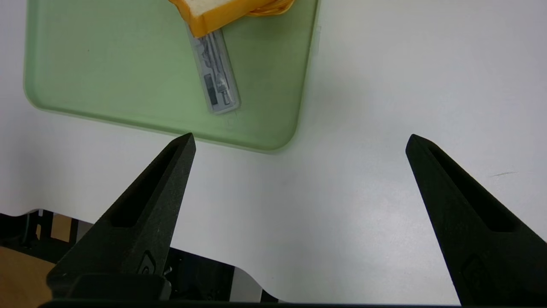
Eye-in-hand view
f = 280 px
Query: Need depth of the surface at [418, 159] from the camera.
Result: 0.106 meters
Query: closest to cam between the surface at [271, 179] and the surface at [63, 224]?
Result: the surface at [271, 179]
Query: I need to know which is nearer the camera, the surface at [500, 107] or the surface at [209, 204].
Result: the surface at [500, 107]
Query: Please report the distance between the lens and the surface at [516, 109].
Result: 0.254 meters
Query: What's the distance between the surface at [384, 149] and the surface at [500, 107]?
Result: 0.110 meters
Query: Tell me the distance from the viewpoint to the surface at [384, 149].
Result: 0.283 meters
